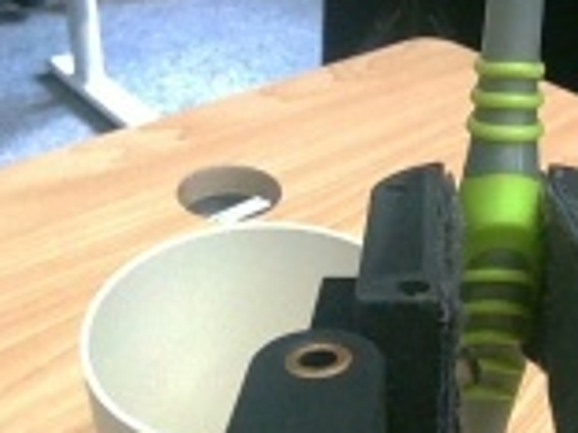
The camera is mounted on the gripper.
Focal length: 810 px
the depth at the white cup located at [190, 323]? 21.5 centimetres
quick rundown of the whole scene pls A black gripper is holding a grey and green ribbed handle upright at the right, over a light wood-grain tabletop. An off-white round container sits at the lower left, with a round hole in the table behind it. Blue-grey carpet and a white furniture leg show in the background.
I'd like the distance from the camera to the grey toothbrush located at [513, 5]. 10.5 centimetres
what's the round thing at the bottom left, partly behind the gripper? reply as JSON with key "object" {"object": "off-white cup or bowl"}
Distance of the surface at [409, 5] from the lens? 135.4 centimetres
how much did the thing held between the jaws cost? Can't tell its price from a photo.
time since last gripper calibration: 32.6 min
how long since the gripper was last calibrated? It was last calibrated 32.6 min ago.
